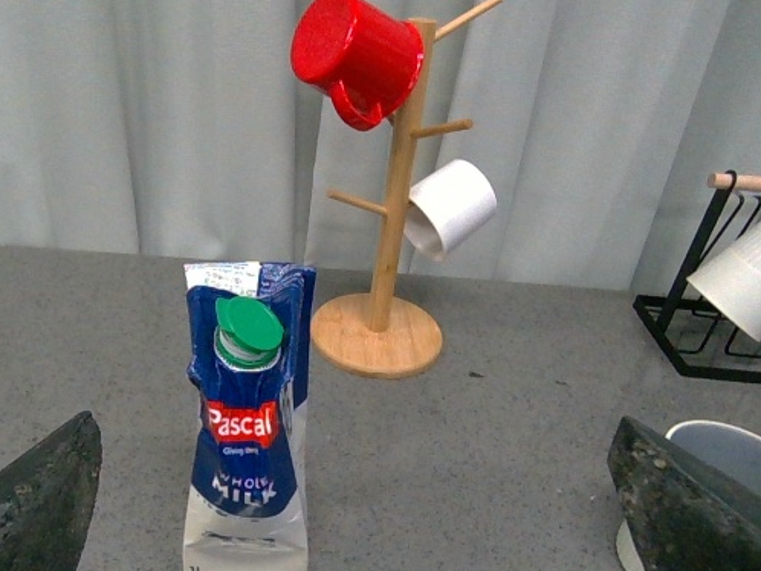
In reality, the cup located at (358, 54) is 9.3 centimeters wide.
